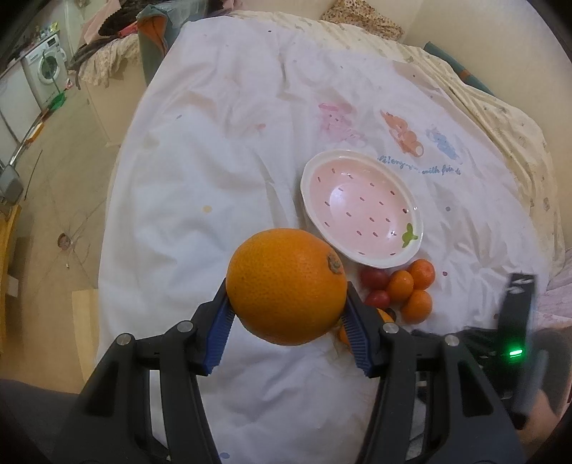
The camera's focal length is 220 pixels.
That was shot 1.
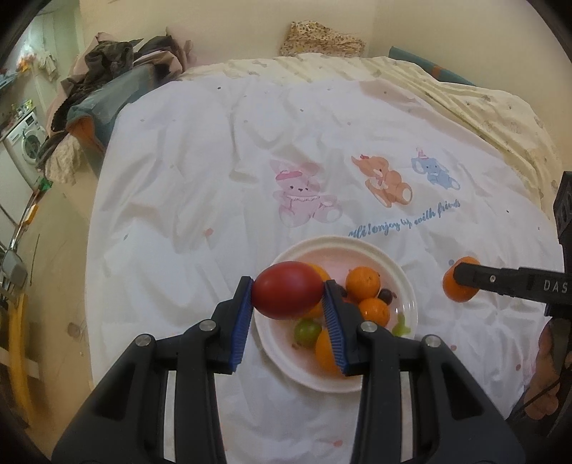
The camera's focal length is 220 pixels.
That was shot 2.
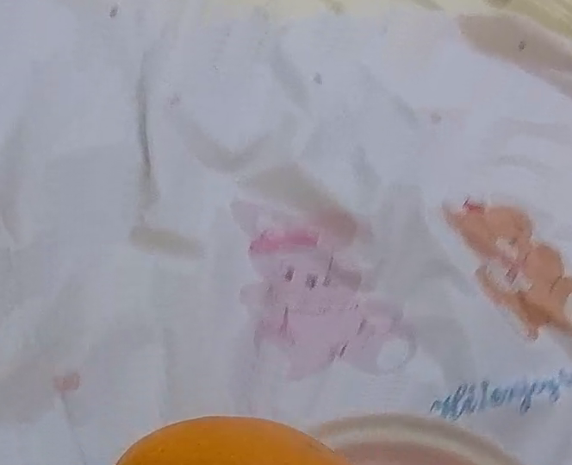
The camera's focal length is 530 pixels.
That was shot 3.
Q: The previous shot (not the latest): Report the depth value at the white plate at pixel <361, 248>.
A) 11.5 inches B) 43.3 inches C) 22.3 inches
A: A
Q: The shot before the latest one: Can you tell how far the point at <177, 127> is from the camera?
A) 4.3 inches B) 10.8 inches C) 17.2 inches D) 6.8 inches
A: C
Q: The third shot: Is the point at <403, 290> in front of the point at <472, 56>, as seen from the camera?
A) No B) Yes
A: B
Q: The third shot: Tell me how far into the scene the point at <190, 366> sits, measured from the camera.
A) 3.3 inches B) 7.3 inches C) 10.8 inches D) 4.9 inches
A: C
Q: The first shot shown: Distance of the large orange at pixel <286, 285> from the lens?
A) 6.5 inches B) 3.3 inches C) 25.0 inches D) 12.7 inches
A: B
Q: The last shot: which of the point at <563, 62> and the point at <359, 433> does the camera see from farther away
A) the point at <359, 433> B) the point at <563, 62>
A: B
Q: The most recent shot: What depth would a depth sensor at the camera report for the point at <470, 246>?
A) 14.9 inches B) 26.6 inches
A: A
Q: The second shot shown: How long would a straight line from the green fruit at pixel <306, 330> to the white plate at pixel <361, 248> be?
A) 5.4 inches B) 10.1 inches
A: A
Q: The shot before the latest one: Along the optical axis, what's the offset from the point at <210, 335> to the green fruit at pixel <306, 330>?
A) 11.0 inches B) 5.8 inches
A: B
